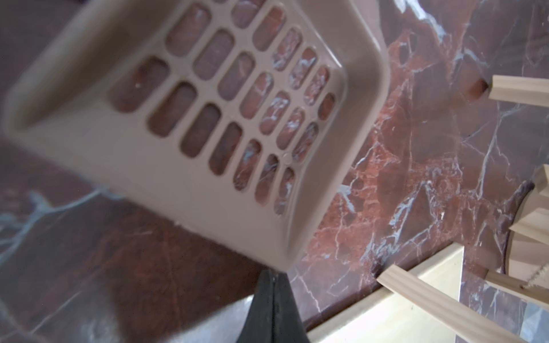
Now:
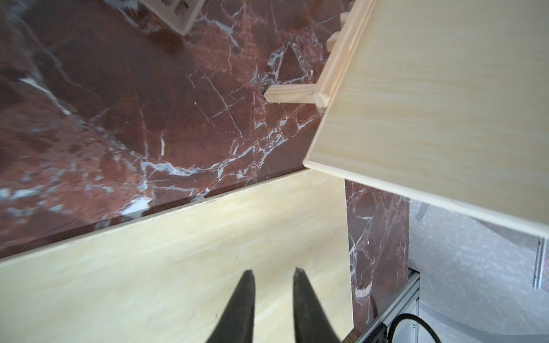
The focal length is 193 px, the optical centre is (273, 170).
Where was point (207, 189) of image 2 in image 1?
out of view
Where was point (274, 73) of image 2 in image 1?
[395, 234]
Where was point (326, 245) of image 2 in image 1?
out of view
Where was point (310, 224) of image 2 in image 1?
out of view
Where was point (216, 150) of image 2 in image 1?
out of view
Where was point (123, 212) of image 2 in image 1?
out of view
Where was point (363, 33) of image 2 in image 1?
out of view
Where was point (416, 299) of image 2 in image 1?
out of view
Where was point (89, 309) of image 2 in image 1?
out of view
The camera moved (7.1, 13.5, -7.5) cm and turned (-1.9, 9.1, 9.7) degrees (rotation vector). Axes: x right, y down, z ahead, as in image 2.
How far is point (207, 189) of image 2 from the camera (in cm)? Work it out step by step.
Same point in image 1: out of view, so can't triangulate
Estimated depth ≈ 19.4 cm
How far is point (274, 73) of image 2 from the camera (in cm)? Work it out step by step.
Same point in image 1: (395, 234)
Lens distortion: small, but non-square pixels can throw off triangulation
Estimated depth ≈ 23.2 cm
